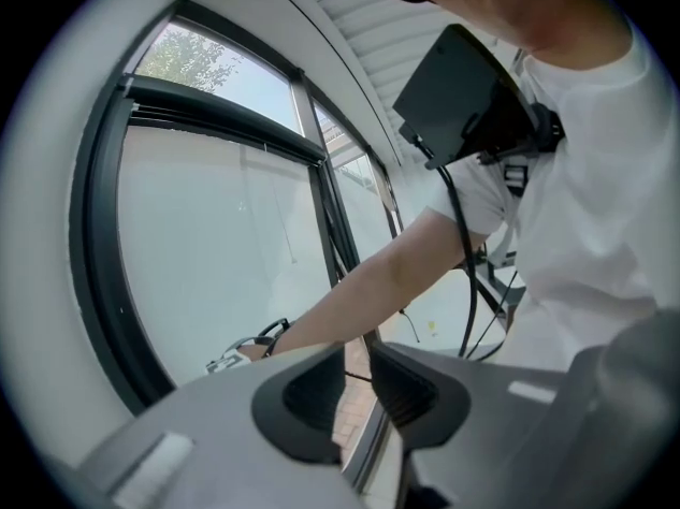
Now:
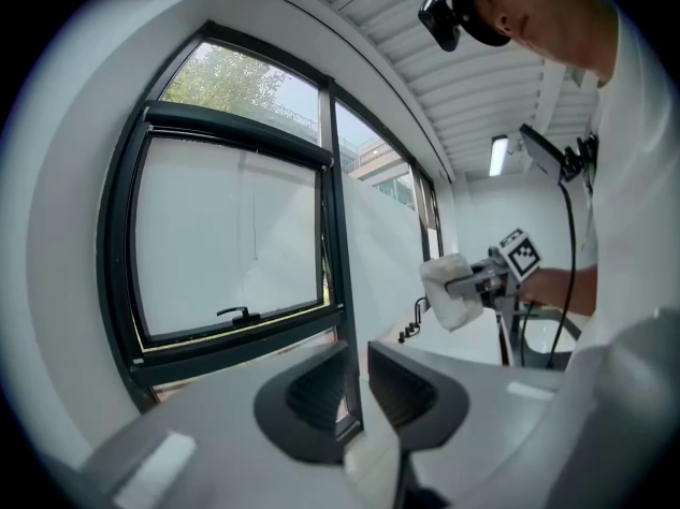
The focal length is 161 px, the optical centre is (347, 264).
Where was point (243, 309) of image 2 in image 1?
[283, 322]
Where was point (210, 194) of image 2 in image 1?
[214, 198]
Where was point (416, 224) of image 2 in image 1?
[381, 208]
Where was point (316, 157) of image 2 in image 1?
[310, 150]
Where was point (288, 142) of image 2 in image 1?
[291, 136]
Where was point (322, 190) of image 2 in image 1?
[322, 187]
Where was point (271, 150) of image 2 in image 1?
[274, 145]
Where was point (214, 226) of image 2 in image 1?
[228, 236]
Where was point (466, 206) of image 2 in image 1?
[417, 186]
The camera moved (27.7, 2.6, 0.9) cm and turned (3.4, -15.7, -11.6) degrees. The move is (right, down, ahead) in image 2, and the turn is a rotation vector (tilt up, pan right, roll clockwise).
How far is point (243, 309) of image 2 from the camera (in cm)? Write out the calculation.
Match in image 1: (283, 322)
Lens distortion: too large to triangulate
Depth ≈ 53.5 cm
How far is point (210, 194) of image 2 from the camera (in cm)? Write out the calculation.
Match in image 1: (214, 198)
Lens distortion: too large to triangulate
Depth ≈ 45.8 cm
